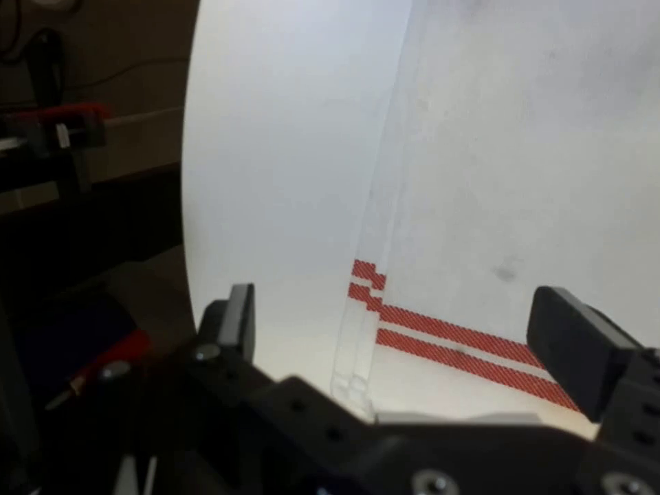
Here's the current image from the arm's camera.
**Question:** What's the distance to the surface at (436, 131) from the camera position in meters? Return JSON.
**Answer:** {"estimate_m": 0.244}

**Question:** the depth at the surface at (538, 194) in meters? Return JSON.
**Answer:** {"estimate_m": 0.237}

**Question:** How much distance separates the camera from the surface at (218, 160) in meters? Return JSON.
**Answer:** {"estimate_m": 0.298}

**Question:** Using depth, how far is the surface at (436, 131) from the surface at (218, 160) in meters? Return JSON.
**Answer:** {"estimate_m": 0.129}

